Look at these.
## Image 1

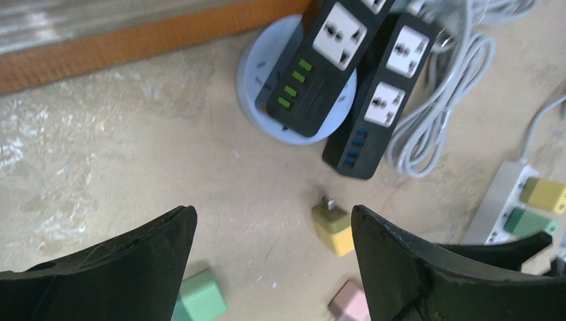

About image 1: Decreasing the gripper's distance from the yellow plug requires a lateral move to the right.
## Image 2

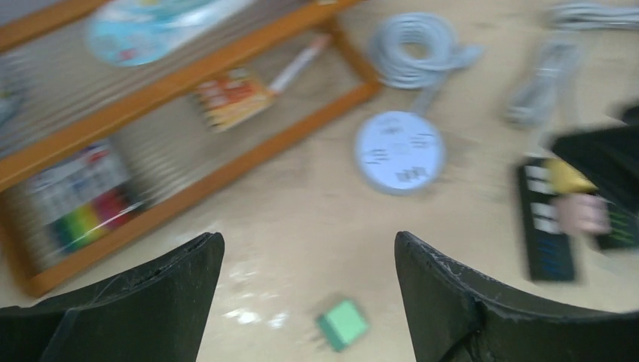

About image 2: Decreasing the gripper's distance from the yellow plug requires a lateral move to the right.
